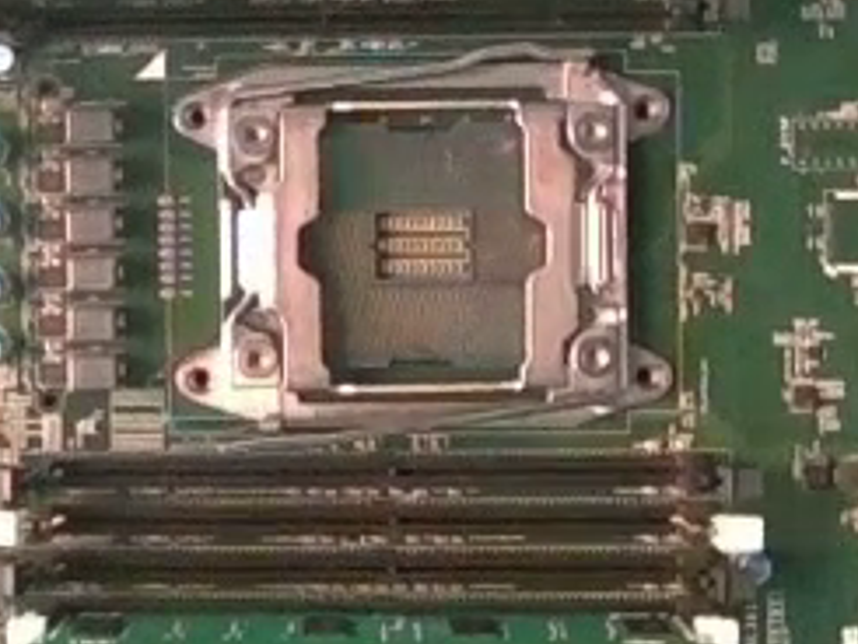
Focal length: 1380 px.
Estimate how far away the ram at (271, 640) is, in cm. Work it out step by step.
Physical span ≈ 13.0 cm
Endpoints: (33, 640), (691, 640)
Apparent span = 691 − 33 = 658 px
Depth = focal length × physical span ÷ apparent span = 1380 × 13.0 ÷ 658 = 27.3 cm
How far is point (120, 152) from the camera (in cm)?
29.4
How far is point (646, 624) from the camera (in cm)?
27.8
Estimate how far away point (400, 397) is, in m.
0.289
